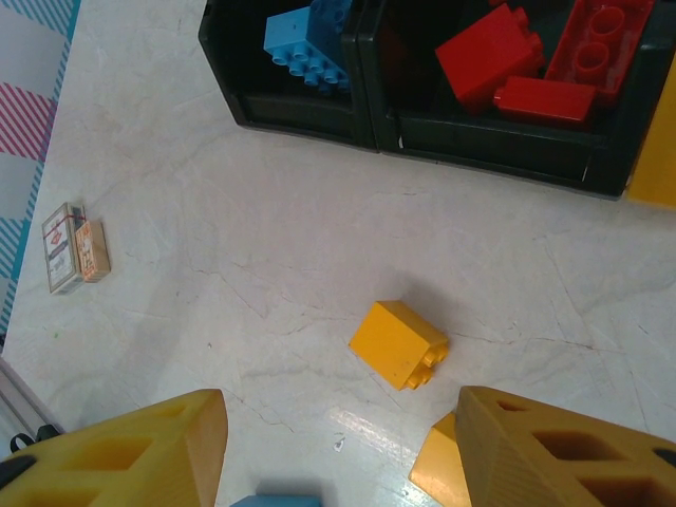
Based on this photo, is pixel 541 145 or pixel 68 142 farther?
pixel 68 142

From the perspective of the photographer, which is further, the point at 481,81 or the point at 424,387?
the point at 424,387

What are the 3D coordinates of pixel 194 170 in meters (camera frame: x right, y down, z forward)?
(-0.123, -0.075, 0.370)

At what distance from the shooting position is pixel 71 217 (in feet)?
1.483

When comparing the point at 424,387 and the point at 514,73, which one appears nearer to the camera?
the point at 514,73

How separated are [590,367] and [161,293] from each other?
337 millimetres

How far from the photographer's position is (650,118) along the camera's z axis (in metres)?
0.146

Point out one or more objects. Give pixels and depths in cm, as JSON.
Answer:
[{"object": "yellow plastic brick", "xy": [399, 343], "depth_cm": 21.9}, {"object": "small printed packets", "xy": [66, 249], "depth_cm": 44.7}, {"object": "tabletop", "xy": [263, 265], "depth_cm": 31.7}]

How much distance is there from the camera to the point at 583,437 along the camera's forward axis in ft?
0.229

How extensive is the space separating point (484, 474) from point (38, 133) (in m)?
0.685

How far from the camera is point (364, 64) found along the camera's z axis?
0.198 meters

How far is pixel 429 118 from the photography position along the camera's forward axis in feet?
0.670

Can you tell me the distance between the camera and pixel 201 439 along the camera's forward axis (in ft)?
0.255

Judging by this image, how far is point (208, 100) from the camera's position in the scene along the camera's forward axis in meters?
0.368

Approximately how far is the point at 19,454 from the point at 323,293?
224 mm

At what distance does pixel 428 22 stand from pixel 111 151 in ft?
1.220

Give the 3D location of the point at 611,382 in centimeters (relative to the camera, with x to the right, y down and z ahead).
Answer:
(13.1, 6.0, 19.4)

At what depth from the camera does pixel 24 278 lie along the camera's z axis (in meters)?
0.539
